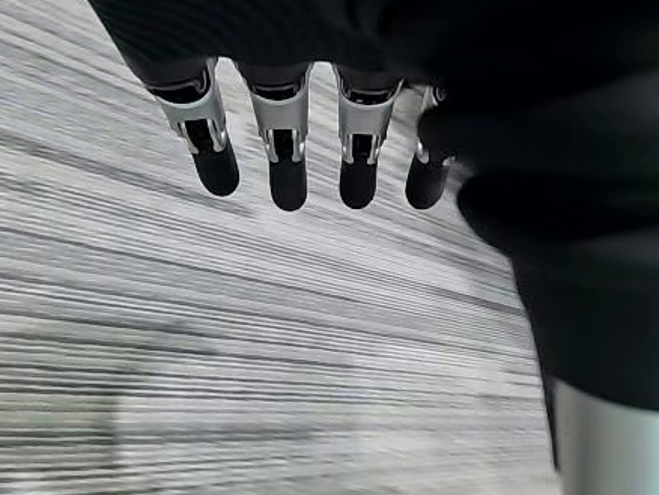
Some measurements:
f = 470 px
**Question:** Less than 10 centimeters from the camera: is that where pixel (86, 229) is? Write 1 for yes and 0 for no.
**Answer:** 0

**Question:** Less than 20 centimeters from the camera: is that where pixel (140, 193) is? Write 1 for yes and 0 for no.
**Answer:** 0

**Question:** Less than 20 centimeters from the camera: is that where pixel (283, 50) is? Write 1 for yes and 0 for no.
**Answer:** 1

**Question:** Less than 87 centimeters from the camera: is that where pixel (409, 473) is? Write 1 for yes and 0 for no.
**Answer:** 1

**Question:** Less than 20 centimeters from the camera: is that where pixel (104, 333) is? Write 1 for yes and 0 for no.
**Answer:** 0

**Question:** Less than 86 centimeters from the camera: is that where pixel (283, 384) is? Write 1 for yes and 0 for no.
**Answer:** 1

